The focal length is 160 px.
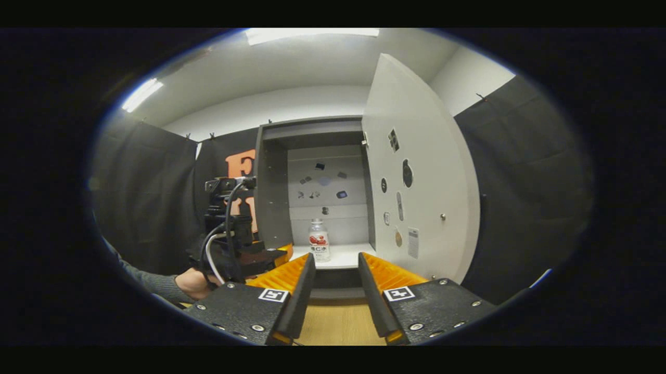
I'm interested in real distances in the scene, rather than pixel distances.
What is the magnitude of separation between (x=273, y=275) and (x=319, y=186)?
776 millimetres

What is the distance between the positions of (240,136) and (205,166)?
1.272 ft

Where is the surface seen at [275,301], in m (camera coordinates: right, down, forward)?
(-0.031, 0.062, 0.061)

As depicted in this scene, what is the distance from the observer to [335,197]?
34.05 inches

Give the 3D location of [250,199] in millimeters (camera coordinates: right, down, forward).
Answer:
(-562, 2, 954)

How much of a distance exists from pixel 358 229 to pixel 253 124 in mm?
1223

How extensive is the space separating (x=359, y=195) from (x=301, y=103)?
1.04m

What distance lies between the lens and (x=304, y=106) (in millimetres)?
1090

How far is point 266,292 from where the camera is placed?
6.8 cm

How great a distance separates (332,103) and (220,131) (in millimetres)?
993

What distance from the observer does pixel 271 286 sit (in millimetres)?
82

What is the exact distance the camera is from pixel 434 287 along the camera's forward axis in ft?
0.20

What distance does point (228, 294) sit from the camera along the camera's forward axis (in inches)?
2.14

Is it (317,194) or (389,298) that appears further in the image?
(317,194)

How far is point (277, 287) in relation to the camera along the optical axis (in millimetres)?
83

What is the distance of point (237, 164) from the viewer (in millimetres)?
967

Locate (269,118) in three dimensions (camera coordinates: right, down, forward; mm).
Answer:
(-538, -769, 1062)

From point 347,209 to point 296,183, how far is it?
0.33m

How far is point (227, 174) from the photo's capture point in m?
0.96

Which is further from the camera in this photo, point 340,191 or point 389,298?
point 340,191

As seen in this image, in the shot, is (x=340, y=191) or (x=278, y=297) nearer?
(x=278, y=297)
